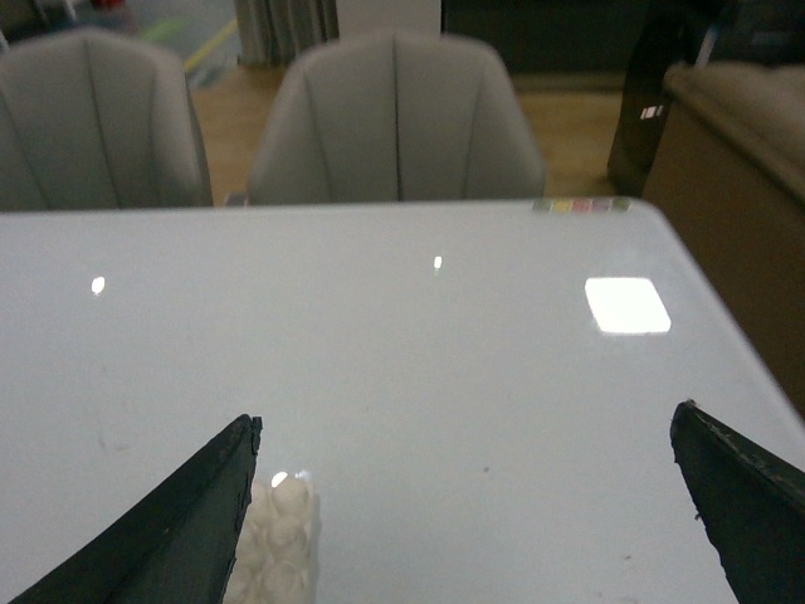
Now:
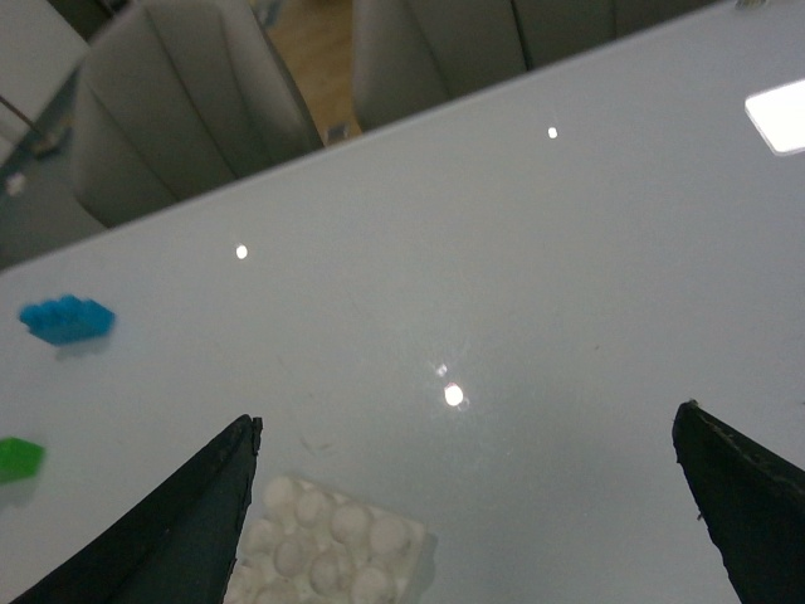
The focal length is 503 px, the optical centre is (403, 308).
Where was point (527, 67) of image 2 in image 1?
[399, 197]
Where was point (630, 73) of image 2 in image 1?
[458, 224]
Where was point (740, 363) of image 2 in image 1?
[462, 438]
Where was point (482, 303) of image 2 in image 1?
[297, 360]
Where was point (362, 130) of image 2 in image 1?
[251, 203]
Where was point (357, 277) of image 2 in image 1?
[202, 317]
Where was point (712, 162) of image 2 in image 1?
[489, 300]
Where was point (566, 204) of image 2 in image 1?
[384, 302]
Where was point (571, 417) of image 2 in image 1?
[335, 457]
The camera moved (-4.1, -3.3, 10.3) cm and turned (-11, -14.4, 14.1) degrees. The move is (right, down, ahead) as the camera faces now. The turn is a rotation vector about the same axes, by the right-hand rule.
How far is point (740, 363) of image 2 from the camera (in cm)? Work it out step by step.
In image 1: (462, 438)
Lens distortion: small
With the camera's turn undone = (462, 438) rotated by (11, 14.4, -14.1) degrees = (612, 310)
Shift in x = 612 - 740 = -128 px
Pixels from centre = 612 - 403 = 209 px
Depth = (focal length · move right - pixels from centre · move ahead) / shift = (503 · (-4.1) - 209 · 10.3) / (-128) = (-2062.3 - 2152.7) / (-128) = -4215 / (-128) = 32.9 cm
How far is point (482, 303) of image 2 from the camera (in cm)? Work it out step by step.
In image 1: (297, 360)
Lens distortion: small
With the camera's turn undone = (297, 360) rotated by (11, 14.4, -14.1) degrees = (428, 272)
Shift in x = 428 - 482 = -54 px
Pixels from centre = 428 - 403 = 25 px
Depth = (focal length · move right - pixels from centre · move ahead) / shift = (503 · (-4.1) - 25 · 10.3) / (-54) = (-2062.3 - 257.5) / (-54) = -2319.8 / (-54) = 43.0 cm
